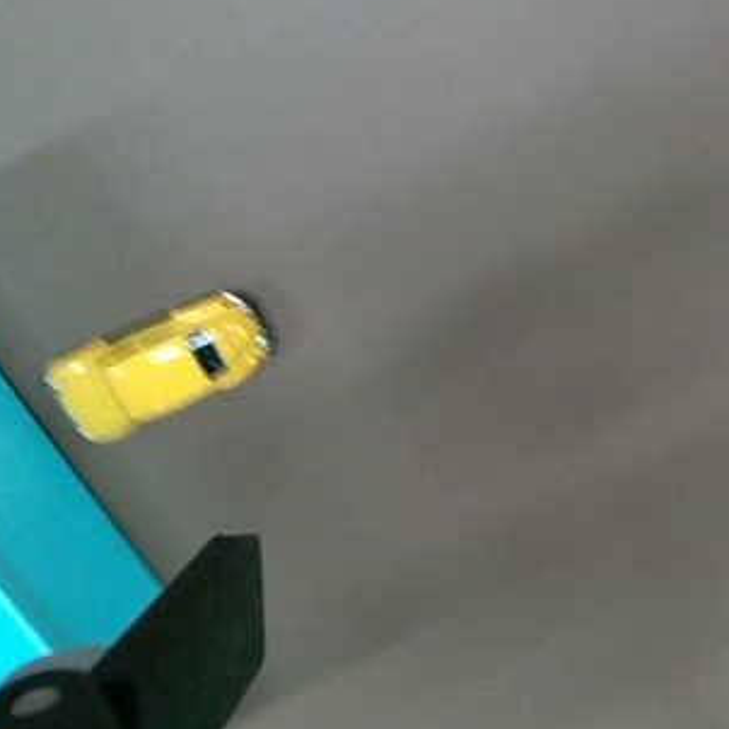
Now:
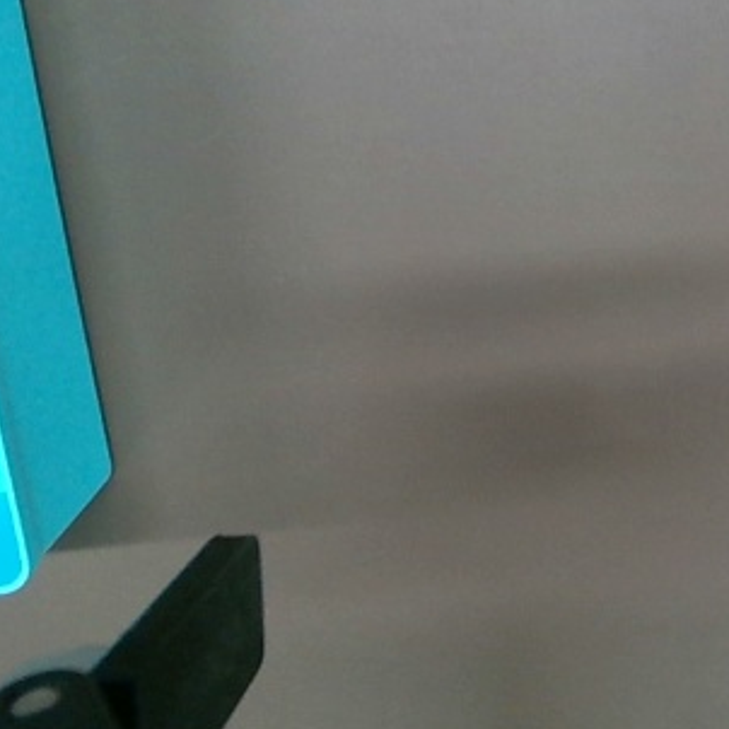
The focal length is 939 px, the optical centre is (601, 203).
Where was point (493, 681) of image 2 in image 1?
[652, 695]
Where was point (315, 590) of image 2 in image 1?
[450, 682]
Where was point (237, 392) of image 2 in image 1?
[297, 534]
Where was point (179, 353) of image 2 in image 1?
[225, 521]
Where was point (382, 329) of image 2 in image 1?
[412, 421]
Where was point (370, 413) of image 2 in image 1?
[434, 504]
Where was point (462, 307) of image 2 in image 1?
[481, 371]
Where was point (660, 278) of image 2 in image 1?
[664, 267]
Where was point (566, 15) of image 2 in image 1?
[468, 47]
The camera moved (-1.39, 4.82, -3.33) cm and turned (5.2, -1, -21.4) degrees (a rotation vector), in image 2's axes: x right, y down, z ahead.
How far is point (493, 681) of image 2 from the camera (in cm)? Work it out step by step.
In image 1: (652, 695)
Lens distortion: small
Corrected for the turn = (652, 695) rotated by (-5.2, 1, 21.4) degrees = (462, 794)
Parallax in y = 794 − 681 = 113 px
Pixels from centre = 794 − 203 = 591 px
Depth = (focal length × move down − pixels from centre × move ahead) / parallax = (939 × 4.82 − 591 × (-3.33)) / 113 = (4525.98 − (-1968.03)) / 113 = 6494.01 / 113 = 57.5 cm
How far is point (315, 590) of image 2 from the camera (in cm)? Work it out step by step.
In image 1: (450, 682)
Lens distortion: small
Corrected for the turn = (450, 682) rotated by (-5.2, 1, 21.4) degrees = (272, 699)
Parallax in y = 699 − 590 = 109 px
Pixels from centre = 699 − 203 = 496 px
Depth = (focal length × move down − pixels from centre × move ahead) / parallax = (939 × 4.82 − 496 × (-3.33)) / 109 = (4525.98 − (-1651.68)) / 109 = 6177.66 / 109 = 56.7 cm
